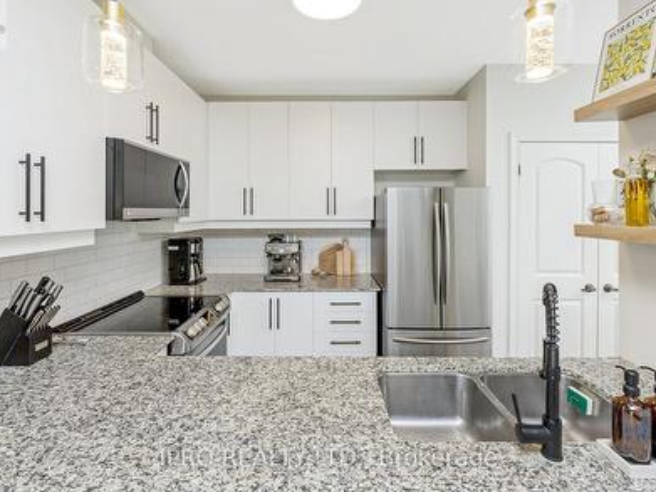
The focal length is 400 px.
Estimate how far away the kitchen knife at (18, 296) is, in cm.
150.9
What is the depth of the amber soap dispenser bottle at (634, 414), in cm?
88.6
